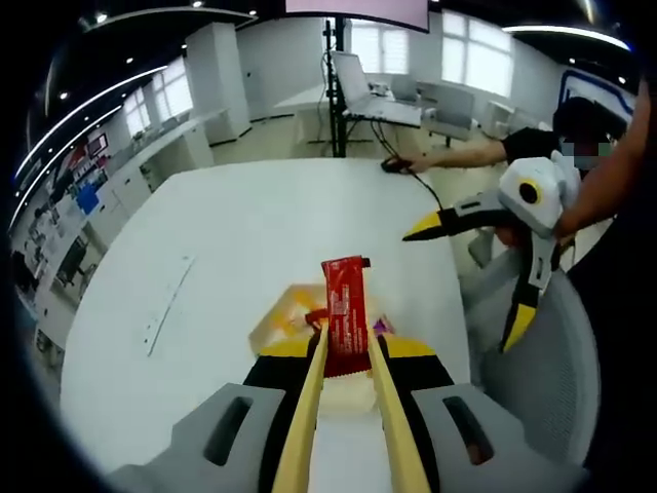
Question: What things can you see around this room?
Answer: White table, red packet, grippers, laptop, chairs, windows, a screen on a stand

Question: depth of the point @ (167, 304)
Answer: 34.3 centimetres

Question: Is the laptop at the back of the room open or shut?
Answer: The laptop is open.

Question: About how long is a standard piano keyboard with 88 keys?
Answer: About 1.2 metres (4 feet)

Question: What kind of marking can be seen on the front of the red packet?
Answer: Writing

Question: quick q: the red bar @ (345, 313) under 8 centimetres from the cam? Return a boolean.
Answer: false

